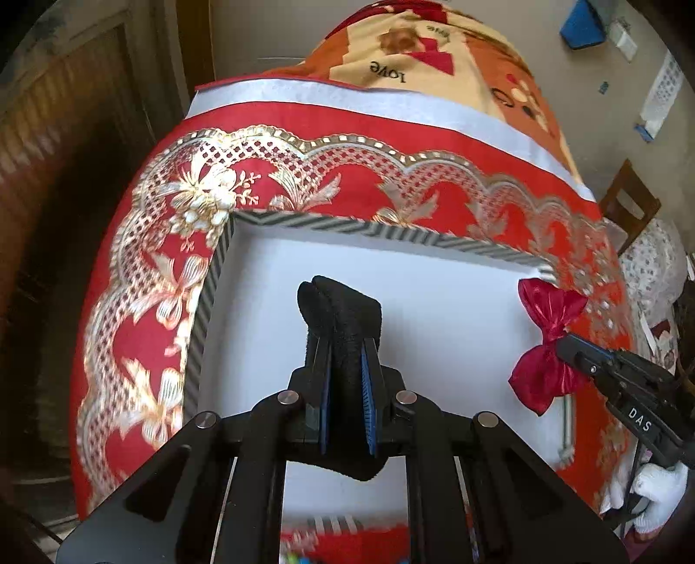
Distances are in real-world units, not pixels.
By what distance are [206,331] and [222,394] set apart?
0.05m

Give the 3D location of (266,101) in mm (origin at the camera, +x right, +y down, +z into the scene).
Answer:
(-89, -211, 247)

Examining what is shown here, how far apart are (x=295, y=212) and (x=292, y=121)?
13.3 cm

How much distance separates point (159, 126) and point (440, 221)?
55.0 centimetres

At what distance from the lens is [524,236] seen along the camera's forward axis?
0.29 m

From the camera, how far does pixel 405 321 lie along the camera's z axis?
0.22 metres

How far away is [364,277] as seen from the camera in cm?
22.6

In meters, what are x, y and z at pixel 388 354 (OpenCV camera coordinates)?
(0.035, 0.055, 0.203)

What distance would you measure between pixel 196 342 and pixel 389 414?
0.14 m

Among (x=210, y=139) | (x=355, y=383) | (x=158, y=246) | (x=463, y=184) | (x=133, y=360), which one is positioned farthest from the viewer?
(x=463, y=184)

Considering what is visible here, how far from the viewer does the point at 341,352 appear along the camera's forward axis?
0.388 feet

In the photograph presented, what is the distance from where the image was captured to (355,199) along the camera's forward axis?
0.830ft

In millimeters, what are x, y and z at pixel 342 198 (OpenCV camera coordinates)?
(-1, -83, 251)

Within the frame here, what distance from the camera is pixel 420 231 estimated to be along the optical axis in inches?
8.53

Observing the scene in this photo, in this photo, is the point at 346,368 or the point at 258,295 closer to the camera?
the point at 346,368

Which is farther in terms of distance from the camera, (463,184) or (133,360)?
(463,184)

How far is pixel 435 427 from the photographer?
0.07m

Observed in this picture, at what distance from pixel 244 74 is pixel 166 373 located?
655 millimetres

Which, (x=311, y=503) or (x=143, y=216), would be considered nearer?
(x=311, y=503)

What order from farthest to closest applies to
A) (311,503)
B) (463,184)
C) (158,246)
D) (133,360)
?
(463,184)
(158,246)
(133,360)
(311,503)

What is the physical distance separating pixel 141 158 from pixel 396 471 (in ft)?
1.98

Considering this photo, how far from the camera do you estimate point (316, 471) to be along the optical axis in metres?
0.16

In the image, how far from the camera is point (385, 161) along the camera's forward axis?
0.26 m
